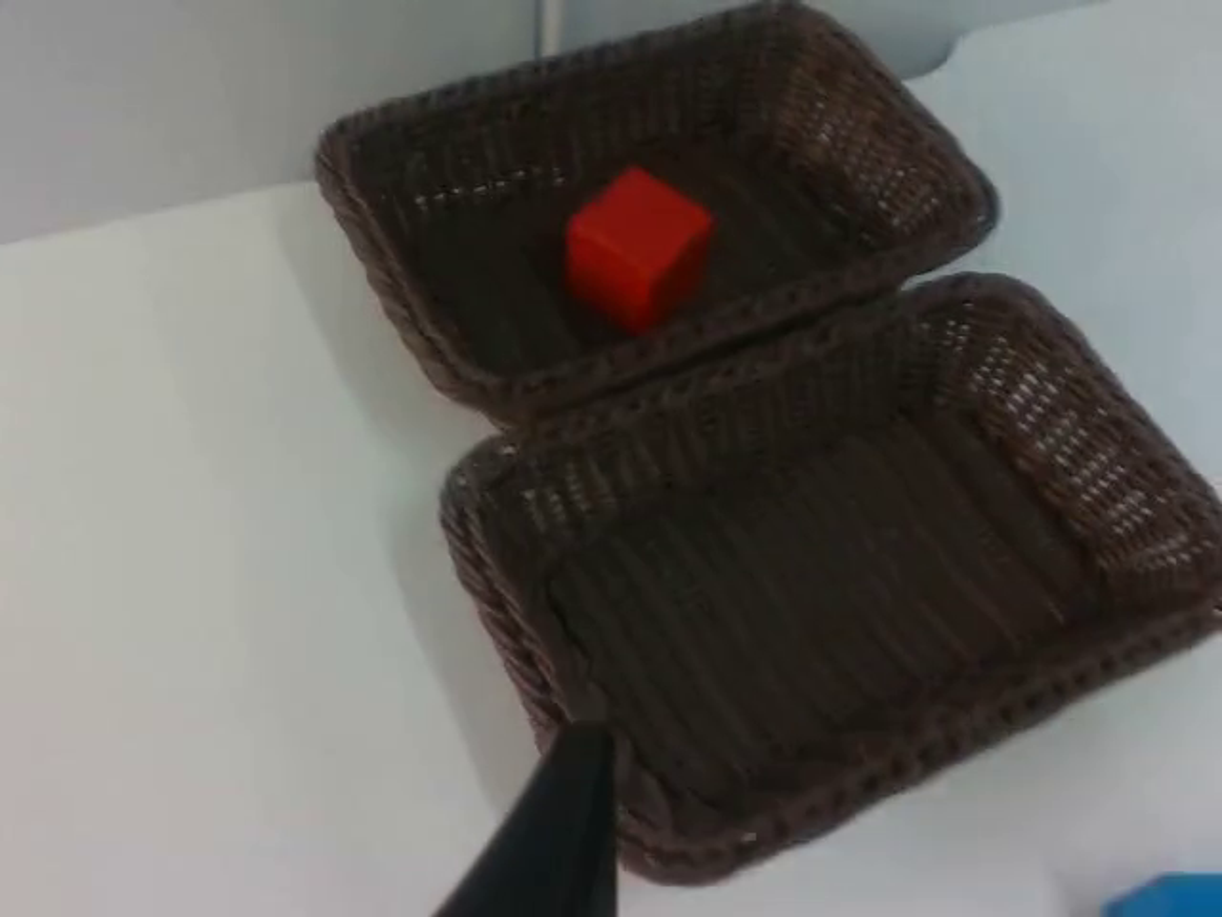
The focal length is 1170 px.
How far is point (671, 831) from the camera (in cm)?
39.1
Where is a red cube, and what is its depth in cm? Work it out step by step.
Position in the image: (638, 239)
Opposite edges: (598, 308), (675, 189)
Size in pixels = √((675 - 598)² + (308 - 189)²) = 142 px
Physical size ≈ 6.6 cm
Depth = focal length · physical size / size in pixels = 1170 · 6.6 / 142 = 54.4 cm
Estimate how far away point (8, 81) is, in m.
0.521
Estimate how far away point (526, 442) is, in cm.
47.5
